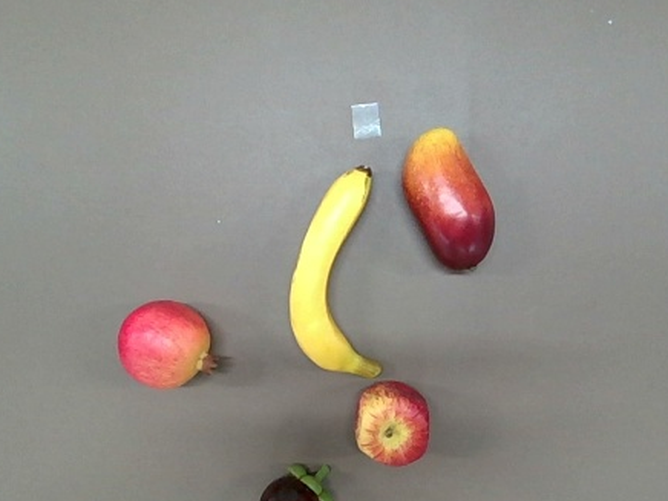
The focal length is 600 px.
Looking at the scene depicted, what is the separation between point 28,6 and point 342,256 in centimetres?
36.0

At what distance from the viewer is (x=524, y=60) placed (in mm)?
532

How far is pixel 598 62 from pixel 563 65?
3.1 cm

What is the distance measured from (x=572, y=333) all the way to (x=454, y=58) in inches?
10.65

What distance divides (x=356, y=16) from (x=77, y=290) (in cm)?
36.0

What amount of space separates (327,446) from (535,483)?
0.670 ft

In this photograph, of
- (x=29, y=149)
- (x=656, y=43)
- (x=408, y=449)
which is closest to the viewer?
(x=408, y=449)

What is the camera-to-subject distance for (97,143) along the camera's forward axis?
1.836ft

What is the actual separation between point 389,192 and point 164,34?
0.246m

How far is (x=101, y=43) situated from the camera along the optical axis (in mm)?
555

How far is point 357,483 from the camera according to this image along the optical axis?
0.560m

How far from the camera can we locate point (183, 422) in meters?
0.568

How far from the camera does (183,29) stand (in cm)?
54.9

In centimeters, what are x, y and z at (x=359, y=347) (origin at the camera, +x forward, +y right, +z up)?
(55.4, 2.4, -9.1)

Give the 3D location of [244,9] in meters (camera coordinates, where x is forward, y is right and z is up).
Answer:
(0.545, -0.079, 0.212)

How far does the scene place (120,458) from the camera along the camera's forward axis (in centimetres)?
57.5

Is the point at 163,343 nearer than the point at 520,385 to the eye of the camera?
Yes

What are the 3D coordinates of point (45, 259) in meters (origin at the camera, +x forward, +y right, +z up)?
(0.568, -0.273, -0.010)

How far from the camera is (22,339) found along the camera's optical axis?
57.4 cm

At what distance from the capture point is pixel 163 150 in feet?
1.825

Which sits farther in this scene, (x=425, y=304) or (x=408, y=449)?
(x=425, y=304)

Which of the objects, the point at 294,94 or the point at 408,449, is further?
the point at 294,94

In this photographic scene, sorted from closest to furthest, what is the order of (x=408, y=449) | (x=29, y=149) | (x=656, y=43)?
1. (x=408, y=449)
2. (x=656, y=43)
3. (x=29, y=149)
